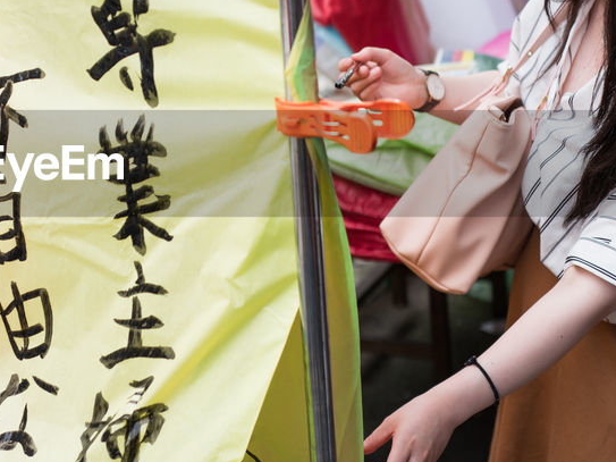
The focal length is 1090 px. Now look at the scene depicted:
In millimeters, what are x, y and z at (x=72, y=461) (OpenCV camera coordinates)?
(-325, 317, 1495)

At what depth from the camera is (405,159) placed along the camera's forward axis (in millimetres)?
2993

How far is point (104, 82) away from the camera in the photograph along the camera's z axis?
4.76 feet

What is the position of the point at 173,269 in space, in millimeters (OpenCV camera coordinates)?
(-182, 52, 1466)

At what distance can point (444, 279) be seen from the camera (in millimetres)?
1818

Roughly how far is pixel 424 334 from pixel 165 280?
9.26ft

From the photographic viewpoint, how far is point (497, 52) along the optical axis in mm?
4031

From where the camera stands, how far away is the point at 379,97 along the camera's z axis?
1.85m

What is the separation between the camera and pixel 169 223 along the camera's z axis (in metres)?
1.47

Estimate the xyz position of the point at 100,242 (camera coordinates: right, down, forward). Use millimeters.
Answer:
(-289, 16, 1500)

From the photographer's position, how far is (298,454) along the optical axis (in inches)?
65.2

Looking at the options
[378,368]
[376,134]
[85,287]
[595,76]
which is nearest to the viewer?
[376,134]

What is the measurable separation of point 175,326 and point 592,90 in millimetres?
783

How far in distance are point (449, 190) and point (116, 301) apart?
626 millimetres

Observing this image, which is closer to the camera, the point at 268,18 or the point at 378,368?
the point at 268,18

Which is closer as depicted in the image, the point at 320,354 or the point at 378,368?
the point at 320,354

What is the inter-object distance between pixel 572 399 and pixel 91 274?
2.98 feet

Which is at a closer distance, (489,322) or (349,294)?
(349,294)

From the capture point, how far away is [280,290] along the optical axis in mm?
1434

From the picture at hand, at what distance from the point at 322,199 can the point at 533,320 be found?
0.36 metres

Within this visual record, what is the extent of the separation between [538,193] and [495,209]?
0.07 meters

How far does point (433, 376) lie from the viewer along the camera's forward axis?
383 cm

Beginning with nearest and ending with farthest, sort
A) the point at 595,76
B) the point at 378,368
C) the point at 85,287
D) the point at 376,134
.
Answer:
the point at 376,134 → the point at 85,287 → the point at 595,76 → the point at 378,368
